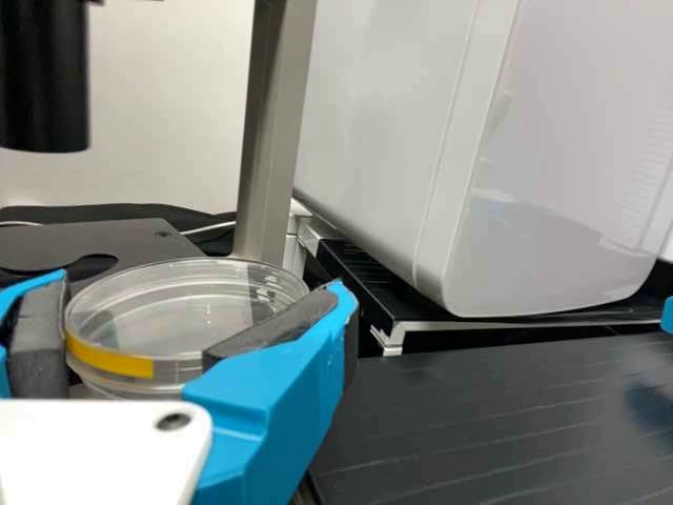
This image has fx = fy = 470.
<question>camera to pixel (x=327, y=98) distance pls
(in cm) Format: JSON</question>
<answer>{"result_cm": 44}</answer>
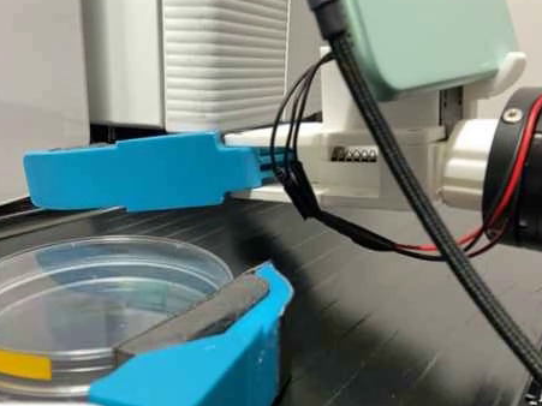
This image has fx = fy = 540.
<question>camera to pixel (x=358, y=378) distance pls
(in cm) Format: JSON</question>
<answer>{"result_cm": 18}</answer>
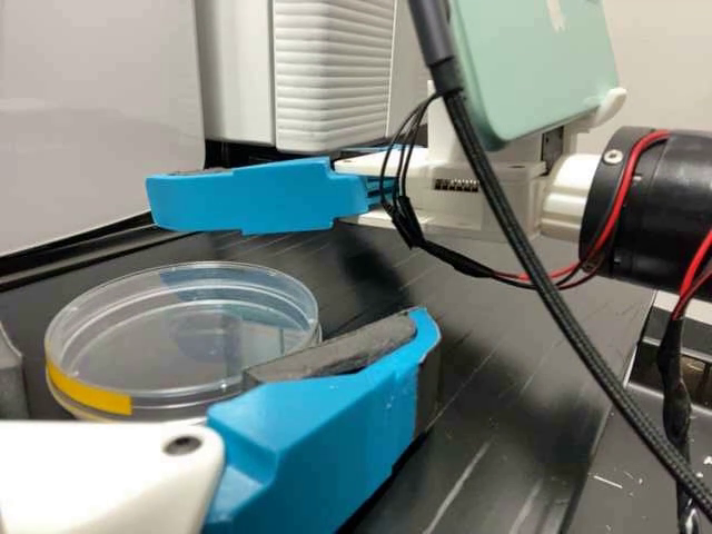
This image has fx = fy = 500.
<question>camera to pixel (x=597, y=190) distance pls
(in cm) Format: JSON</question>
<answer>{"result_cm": 17}</answer>
